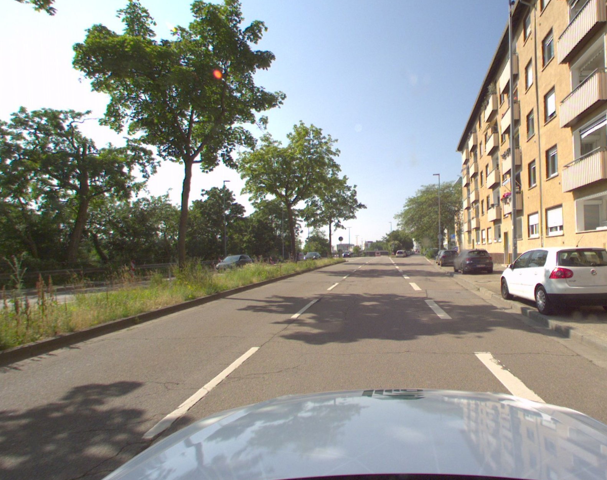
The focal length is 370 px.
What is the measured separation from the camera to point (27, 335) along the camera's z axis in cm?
698

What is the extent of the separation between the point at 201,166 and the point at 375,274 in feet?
40.4

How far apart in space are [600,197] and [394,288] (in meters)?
9.71

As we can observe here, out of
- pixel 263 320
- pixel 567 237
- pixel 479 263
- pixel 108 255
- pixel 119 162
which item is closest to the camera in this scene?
pixel 263 320

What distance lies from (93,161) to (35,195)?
5.00 meters

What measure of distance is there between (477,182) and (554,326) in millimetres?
35047

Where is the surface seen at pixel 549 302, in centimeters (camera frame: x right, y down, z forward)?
(523, 131, 696)

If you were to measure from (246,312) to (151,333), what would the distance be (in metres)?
2.43

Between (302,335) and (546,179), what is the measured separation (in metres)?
15.9

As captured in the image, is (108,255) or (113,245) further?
(113,245)

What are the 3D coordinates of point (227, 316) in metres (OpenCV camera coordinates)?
(-1.62, 1.74, 9.15)

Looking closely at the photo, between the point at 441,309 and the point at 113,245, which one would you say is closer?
the point at 441,309

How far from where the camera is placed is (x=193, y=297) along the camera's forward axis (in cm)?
1148

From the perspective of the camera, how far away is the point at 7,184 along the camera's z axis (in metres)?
23.2

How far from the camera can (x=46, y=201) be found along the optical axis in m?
29.5

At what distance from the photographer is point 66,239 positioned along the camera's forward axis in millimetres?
29023

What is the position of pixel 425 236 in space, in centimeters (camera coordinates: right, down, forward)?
(2344, -69, 6760)

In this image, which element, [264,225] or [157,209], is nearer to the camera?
[157,209]

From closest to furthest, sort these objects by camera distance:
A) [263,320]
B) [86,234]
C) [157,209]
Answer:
[263,320] < [86,234] < [157,209]

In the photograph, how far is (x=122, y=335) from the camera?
756 centimetres

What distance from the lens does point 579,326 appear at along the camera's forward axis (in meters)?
5.75

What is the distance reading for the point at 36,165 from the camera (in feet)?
88.3

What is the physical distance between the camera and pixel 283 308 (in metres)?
10.1
